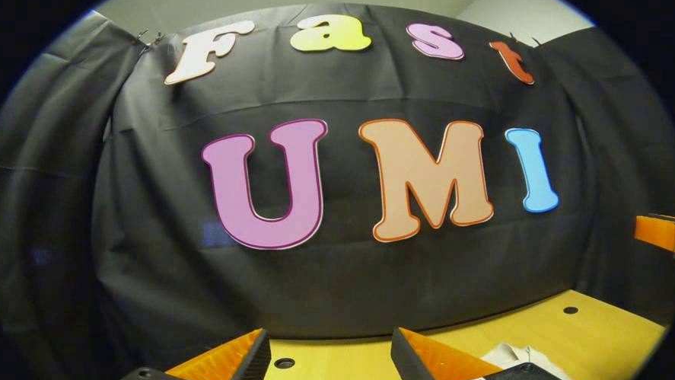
Guess how far the point at (460,156) is from the lens.
Answer:
I'd say 51.3cm.
distance camera the point at (305,98)
Answer:
Close to 56.0cm.
Is the point at (503,164) less than 100cm from the camera?
Answer:
Yes
If I'm looking through this camera, how far away is the point at (374,250)?
Answer:
It's about 49.7cm away.
Is the point at (434,120) at less than 26cm from the camera?
Answer:
No
How far is the point at (506,332) from me, looking through this camera?
Answer:
It's 40.6cm away.
The point at (349,75) — depth?
Answer:
58.1cm from the camera.
Distance of the point at (506,332) relative to the point at (434,120)?
Answer:
Best guess: 63.7cm.
